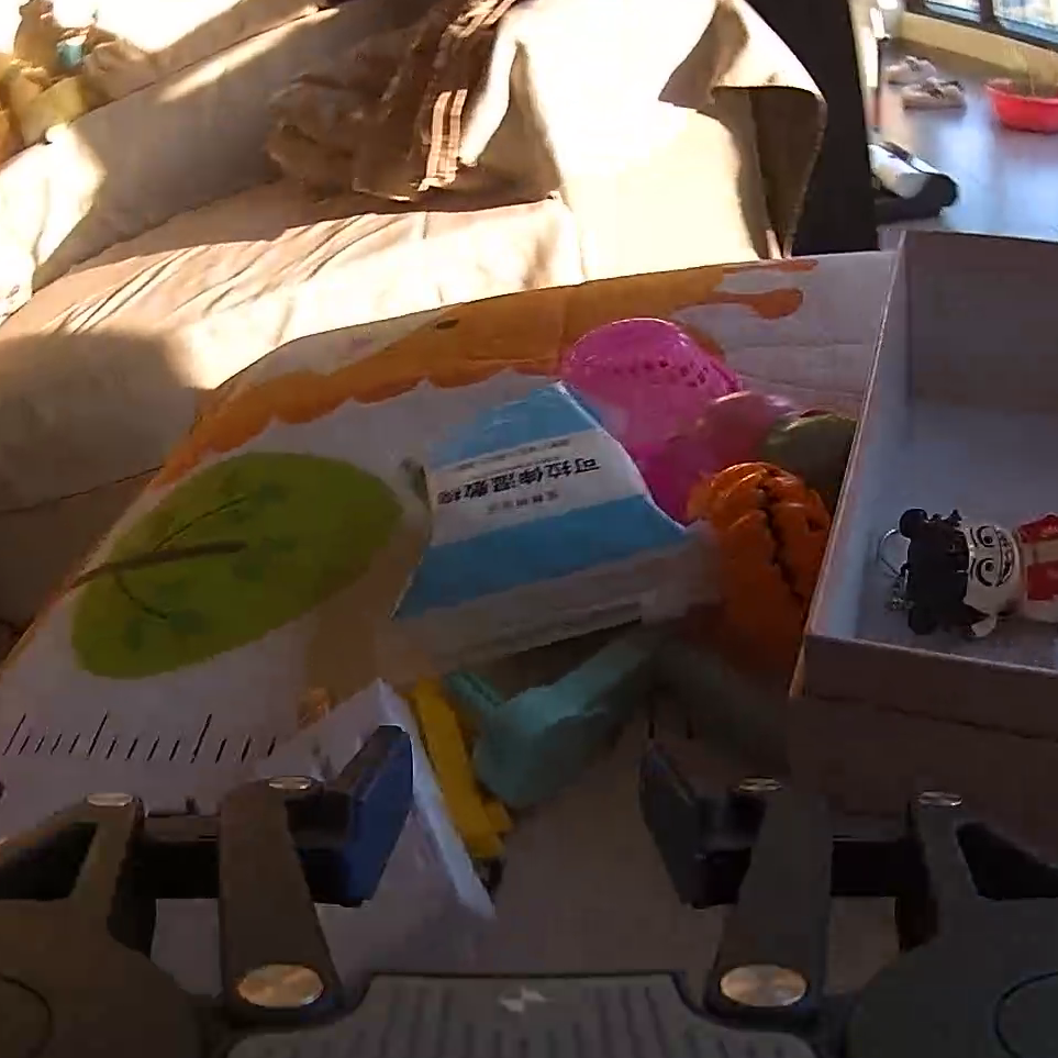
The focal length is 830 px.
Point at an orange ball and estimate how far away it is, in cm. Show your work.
Position in the image: (765, 535)
Edge pixels: (725, 650), (771, 465)
Size in pixels = √((771 - 725)² + (650 - 465)²) = 191 px
Real size ≈ 5.1 cm
Distance from the camera = focal length × real size / size in pixels = 830 × 5.1 / 191 = 22.2 cm
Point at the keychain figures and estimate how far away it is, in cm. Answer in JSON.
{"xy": [1006, 574], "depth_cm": 19.1}
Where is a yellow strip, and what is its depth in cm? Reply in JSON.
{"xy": [457, 755], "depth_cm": 21.3}
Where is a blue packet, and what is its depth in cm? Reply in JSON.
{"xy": [545, 513], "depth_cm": 22.7}
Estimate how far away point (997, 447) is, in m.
0.253
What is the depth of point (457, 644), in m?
0.225
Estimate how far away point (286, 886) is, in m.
0.072
